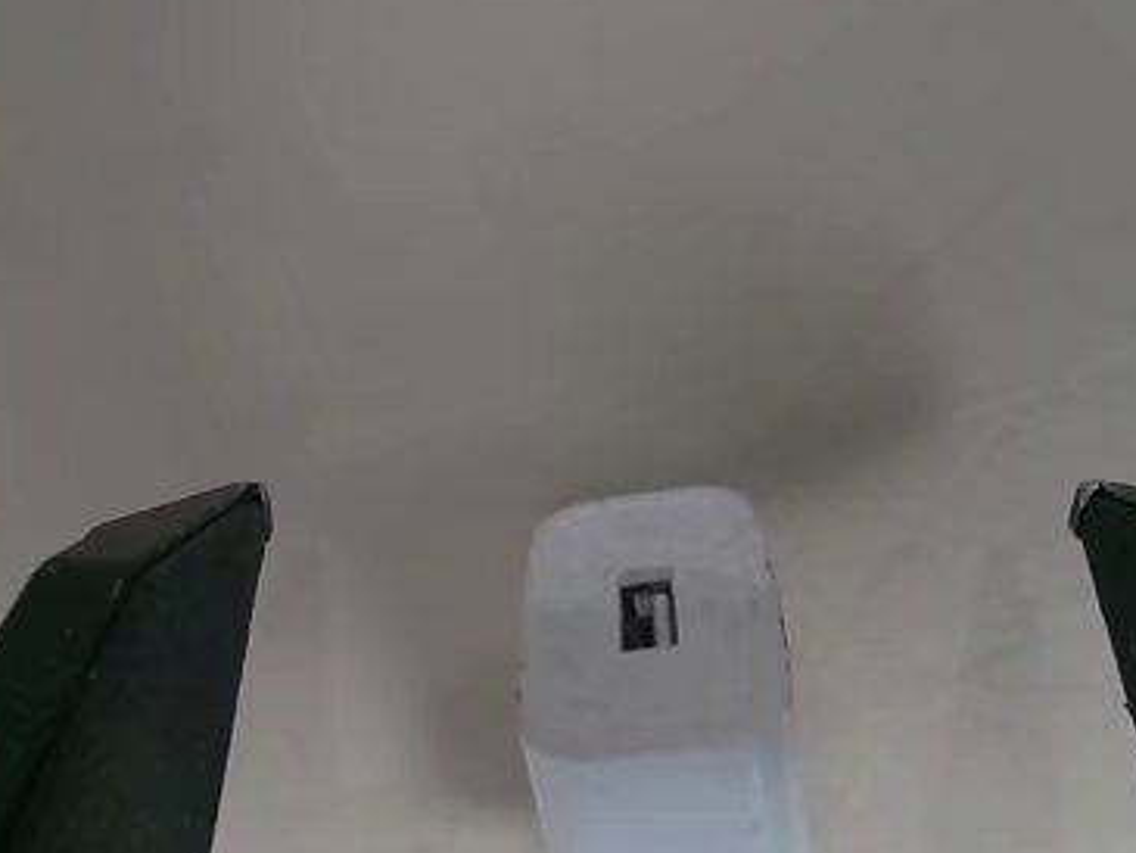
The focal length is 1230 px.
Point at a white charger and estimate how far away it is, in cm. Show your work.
Pixel: (655, 692)
Edge pixels: (543, 822), (799, 789)
Size in the image = √((799 - 543)² + (822 - 789)²) = 258 px
Real size ≈ 2.2 cm
Distance from the camera = focal length · real size / size in the image = 1230 · 2.2 / 258 = 10.5 cm
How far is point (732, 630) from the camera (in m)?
0.104
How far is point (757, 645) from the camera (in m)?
0.104
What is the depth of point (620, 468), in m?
0.123
